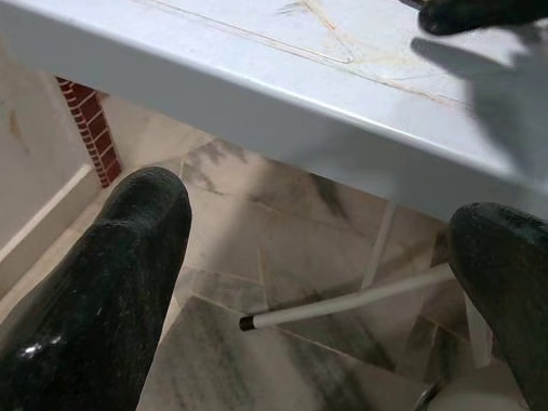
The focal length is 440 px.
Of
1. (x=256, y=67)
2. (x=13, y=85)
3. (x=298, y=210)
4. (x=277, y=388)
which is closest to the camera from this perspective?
(x=256, y=67)

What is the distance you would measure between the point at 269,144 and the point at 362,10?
0.092m

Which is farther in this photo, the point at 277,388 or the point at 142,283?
the point at 277,388

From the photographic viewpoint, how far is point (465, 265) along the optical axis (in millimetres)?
96

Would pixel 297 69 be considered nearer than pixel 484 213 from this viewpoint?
No

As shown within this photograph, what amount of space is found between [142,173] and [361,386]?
826 mm

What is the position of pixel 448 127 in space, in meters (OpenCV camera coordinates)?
(0.072, -0.032, 0.176)

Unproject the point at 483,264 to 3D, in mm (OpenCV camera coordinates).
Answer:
(43, 12, 88)

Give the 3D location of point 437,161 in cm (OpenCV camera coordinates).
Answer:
(6.5, -1.7, 17.0)

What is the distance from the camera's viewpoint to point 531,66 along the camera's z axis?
0.202 meters

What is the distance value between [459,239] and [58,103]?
0.859 metres

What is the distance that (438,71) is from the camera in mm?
197

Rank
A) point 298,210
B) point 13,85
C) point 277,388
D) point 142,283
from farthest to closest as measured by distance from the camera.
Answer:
point 298,210, point 277,388, point 13,85, point 142,283

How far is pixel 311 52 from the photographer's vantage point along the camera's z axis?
0.201m

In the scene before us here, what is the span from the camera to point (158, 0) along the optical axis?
0.717 feet

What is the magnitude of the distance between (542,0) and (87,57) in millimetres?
207

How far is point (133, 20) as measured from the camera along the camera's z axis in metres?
0.208

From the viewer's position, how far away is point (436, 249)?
0.954 meters

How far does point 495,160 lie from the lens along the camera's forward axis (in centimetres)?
16.6

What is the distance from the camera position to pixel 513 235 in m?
0.078

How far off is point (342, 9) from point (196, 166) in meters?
0.845

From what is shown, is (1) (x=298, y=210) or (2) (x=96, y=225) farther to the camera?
(1) (x=298, y=210)

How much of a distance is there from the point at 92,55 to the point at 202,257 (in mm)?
734
